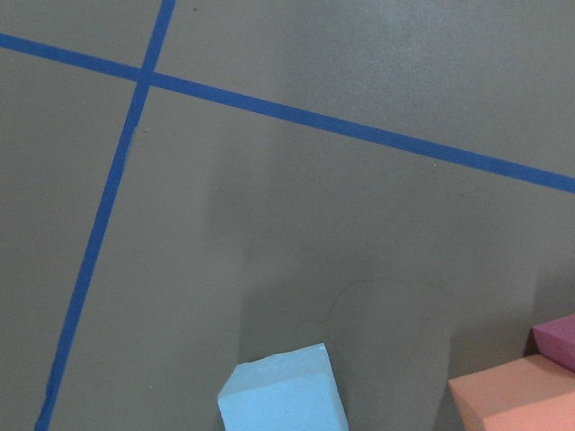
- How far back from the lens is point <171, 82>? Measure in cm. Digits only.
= 29.6
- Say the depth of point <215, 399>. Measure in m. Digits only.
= 0.284
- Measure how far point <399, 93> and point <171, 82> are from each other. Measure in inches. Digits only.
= 6.3
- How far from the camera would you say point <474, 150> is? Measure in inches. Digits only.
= 11.1
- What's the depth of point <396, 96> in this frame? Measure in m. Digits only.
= 0.287
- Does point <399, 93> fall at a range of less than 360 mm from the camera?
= yes
